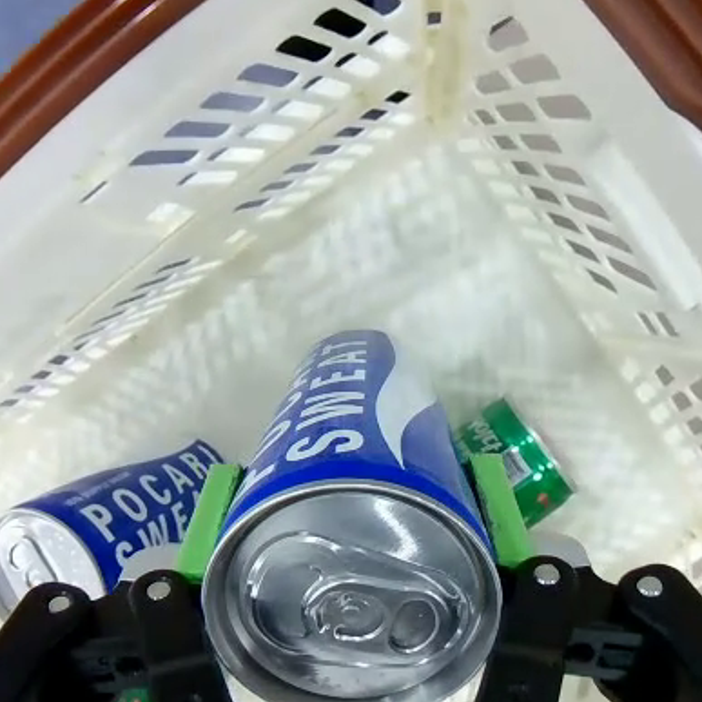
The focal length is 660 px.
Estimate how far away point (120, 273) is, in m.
0.211
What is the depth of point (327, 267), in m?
0.298
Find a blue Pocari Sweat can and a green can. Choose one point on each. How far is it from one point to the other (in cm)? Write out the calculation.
Blue Pocari Sweat can: at (352, 585), depth ≈ 10.8 cm
Green can: at (543, 487), depth ≈ 23.8 cm
Offset in the image plane ≈ 7.4 cm
Depth offset = 23.8 - 10.8 = 13.0 cm
Straight-line distance = sqrt(offset in the image plane^2 + depth offset^2) = sqrt(7.4^2 + 13.0^2) = 15.0 cm
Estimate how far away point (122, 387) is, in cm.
31.2
